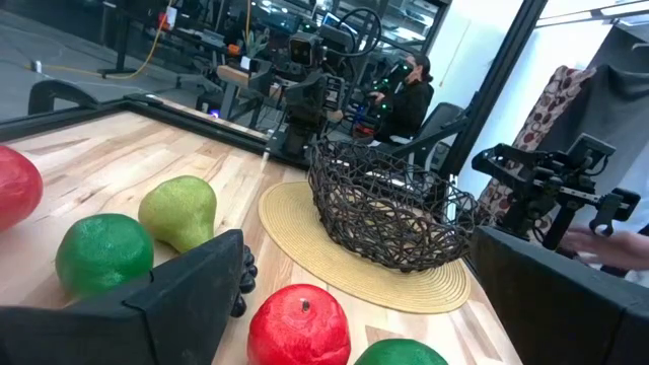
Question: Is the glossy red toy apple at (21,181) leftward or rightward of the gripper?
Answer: left

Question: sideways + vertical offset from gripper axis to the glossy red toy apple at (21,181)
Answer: left 27.5 cm / down 3.7 cm

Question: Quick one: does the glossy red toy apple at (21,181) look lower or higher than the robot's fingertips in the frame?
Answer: higher

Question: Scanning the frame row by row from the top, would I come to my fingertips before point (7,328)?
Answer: yes

